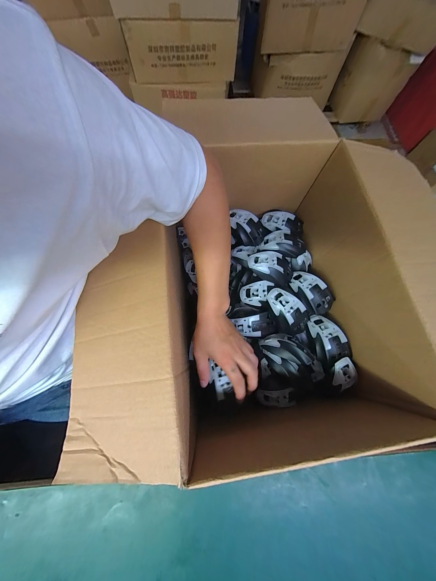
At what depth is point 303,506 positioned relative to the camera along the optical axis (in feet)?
0.900

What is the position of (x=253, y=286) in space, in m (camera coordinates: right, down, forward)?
(0.085, -0.010, 0.469)

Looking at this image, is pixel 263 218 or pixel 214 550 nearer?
pixel 214 550

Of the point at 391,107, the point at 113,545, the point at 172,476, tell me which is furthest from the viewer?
the point at 391,107

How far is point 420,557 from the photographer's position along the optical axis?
0.257 m

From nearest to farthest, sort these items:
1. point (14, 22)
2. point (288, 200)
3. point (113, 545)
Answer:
point (14, 22) < point (113, 545) < point (288, 200)

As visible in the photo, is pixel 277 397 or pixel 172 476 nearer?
pixel 172 476

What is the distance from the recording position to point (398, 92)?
1.196m

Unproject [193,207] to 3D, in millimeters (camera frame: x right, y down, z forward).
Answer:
(-35, -121, 288)

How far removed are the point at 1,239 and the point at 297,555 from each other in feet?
1.544

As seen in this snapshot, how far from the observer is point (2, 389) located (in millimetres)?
284

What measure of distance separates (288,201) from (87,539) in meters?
0.707

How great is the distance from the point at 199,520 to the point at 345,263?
1.620ft

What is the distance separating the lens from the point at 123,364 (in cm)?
27.4

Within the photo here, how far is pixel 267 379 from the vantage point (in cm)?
43.2

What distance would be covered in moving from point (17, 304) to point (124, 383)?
0.152 metres

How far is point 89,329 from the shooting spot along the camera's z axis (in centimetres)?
31.2

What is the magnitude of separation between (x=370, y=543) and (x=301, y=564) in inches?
3.82

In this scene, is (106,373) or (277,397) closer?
(106,373)

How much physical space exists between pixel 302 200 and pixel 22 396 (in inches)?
28.27

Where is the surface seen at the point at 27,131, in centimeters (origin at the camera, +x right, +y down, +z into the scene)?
(-11.3, -9.5, 11.7)

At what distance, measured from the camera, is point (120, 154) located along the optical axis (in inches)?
6.74

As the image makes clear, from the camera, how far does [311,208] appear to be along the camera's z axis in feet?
1.691
